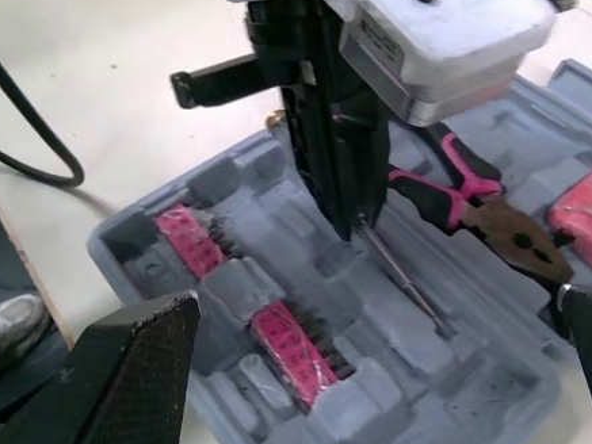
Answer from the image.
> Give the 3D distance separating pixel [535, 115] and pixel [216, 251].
It's about 19.4 cm.
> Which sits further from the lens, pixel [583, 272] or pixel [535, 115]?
Pixel [535, 115], it's more distant.
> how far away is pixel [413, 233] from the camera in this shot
Estimated at 25.2 cm.
